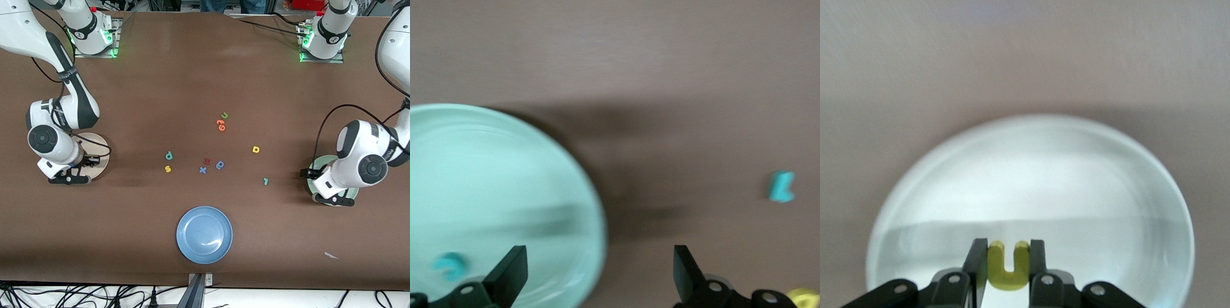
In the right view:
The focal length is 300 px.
the beige plate near (x=1105, y=187) z-depth	19.5 cm
the spot at pixel (x=905, y=307) range from camera	10.6 cm
distance the beige plate near (x=1105, y=187) to the spot at pixel (x=851, y=224)	16.5 cm
viewer distance to the spot at pixel (x=1196, y=201)	21.0 cm
Euclidean distance the spot at pixel (x=1196, y=201) to the spot at pixel (x=1008, y=107)	14.9 cm
larger camera distance the spot at pixel (x=876, y=49) or the spot at pixel (x=1070, y=211)	the spot at pixel (x=1070, y=211)
camera range to the spot at pixel (x=1008, y=107)	18.2 cm
